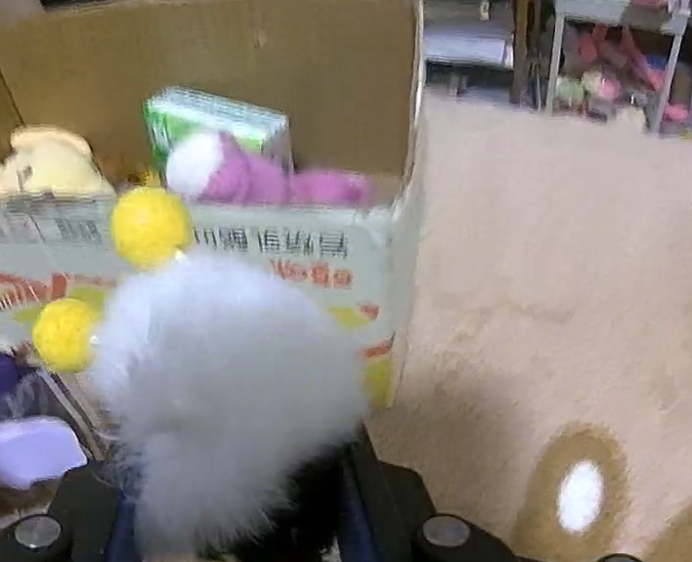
Find the real distance, not the image one, between the spot at 379,125 and the spot at 207,494. Use a full sentence.
Answer: Measured in 3D, the distance from the spot at 379,125 to the spot at 207,494 is 24.8 cm.
Find a fluffy white pom-pom plush. Give the pixel, then the depth in centimetres.
Answer: 230,388, 8.5 cm
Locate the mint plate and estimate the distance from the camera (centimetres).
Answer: This photo doesn't show any mint plate.
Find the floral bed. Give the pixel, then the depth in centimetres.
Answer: I can't tell, because I don't see any floral bed.
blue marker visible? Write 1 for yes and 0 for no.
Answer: 0
